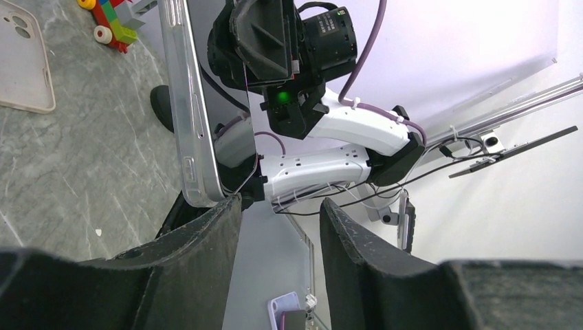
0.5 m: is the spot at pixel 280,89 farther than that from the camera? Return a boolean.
False
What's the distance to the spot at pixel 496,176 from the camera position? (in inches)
About 42.2 in.
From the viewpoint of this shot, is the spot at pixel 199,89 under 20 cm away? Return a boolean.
True
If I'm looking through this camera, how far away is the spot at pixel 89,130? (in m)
About 0.417 m.
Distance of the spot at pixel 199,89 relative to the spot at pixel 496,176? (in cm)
About 123.3 cm.
